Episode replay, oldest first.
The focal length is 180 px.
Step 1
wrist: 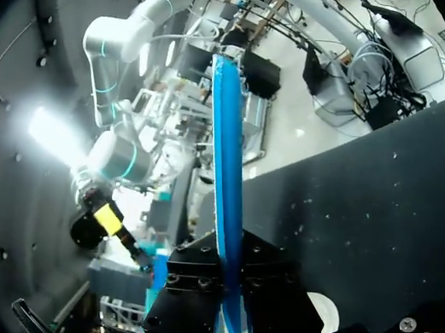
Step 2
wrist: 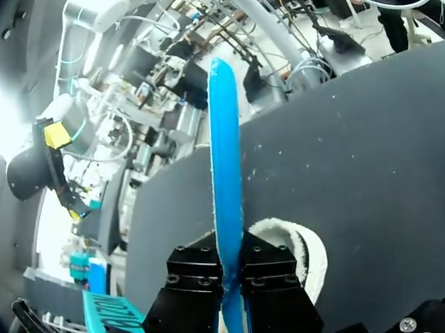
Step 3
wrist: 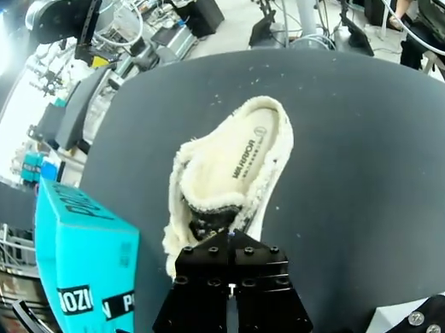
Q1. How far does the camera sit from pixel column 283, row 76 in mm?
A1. Depth: 262mm.

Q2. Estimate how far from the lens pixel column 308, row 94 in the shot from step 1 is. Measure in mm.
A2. Maybe 1392mm.

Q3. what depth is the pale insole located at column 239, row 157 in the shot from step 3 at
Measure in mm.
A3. Depth: 210mm.

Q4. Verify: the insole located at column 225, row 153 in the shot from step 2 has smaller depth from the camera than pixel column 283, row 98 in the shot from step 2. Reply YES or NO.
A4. YES

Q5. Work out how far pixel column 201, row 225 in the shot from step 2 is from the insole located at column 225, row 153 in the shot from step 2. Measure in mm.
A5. Around 237mm.

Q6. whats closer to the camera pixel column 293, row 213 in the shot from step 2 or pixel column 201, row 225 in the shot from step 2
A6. Pixel column 293, row 213 in the shot from step 2, by the look of it.

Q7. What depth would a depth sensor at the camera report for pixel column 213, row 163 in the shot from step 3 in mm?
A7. It's about 195mm away.

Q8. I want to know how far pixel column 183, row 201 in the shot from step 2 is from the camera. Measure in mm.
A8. About 349mm from the camera.

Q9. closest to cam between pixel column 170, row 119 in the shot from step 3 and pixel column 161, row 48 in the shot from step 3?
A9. Closer: pixel column 170, row 119 in the shot from step 3

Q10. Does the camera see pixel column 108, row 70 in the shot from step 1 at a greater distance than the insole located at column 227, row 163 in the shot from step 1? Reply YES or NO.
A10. YES

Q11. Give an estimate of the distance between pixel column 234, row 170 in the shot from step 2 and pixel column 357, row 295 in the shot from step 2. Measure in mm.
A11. About 156mm.

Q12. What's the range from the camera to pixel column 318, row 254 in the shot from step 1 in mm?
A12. The depth is 169mm.

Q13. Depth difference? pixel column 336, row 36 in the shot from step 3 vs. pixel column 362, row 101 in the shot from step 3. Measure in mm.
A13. By about 520mm.

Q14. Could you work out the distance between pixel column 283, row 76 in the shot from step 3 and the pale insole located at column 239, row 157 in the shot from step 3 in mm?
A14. Around 168mm, point to point.

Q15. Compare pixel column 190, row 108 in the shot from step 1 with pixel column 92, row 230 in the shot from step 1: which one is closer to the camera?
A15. Pixel column 92, row 230 in the shot from step 1, I think.

